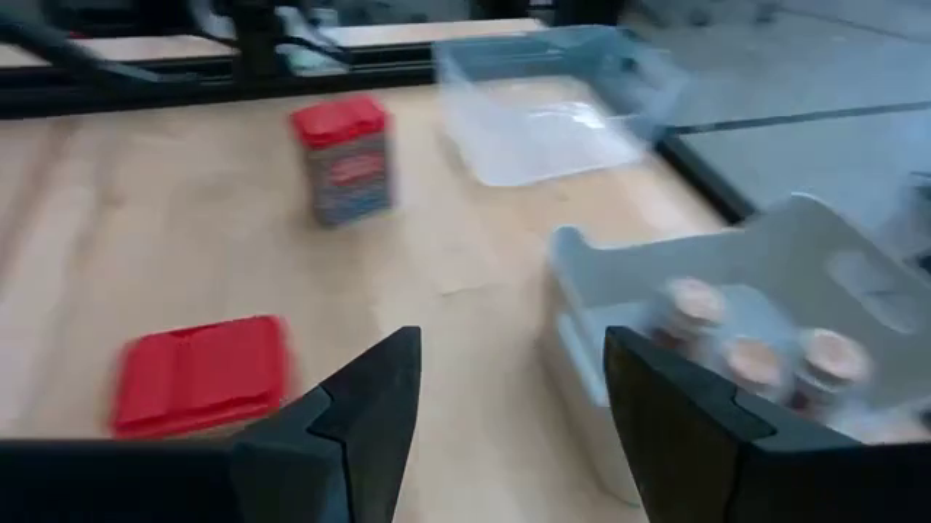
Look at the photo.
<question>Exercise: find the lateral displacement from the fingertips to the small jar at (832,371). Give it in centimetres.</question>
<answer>16.7 centimetres right</answer>
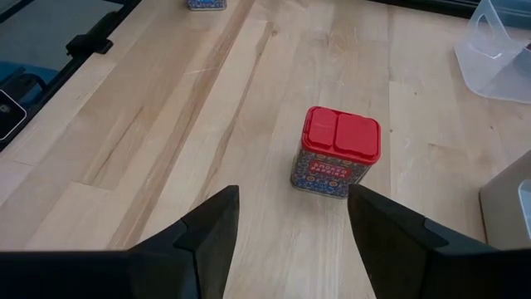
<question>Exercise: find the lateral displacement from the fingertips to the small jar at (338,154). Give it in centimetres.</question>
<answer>4.7 centimetres right</answer>
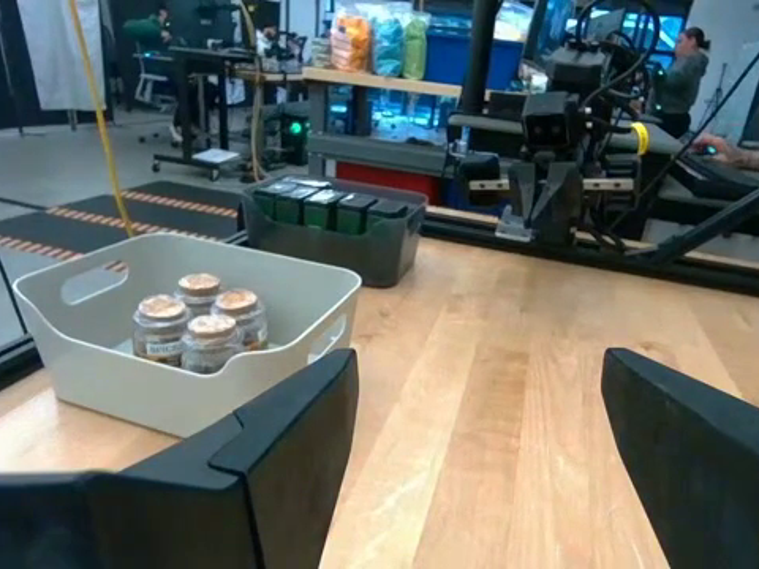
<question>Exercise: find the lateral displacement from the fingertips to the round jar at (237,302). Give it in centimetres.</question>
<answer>14.9 centimetres left</answer>
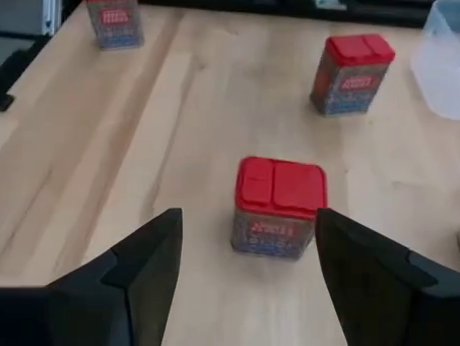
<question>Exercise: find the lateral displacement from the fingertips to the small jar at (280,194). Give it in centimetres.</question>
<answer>3.3 centimetres right</answer>
